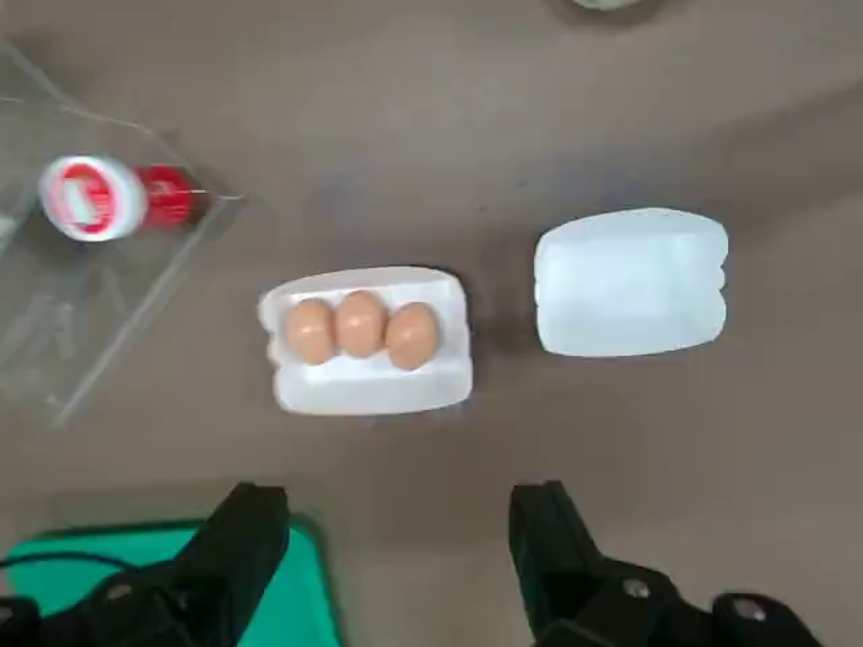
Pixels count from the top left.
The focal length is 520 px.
### Not the length, the width: how wide is the white snack box near (631,283) (inches)? Digits only.
6.1

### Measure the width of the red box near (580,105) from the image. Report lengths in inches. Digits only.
not found

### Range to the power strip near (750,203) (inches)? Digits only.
not in this picture

### Locate any egg box and estimate the distance from the camera (inches).
(366,339), 17.1 inches

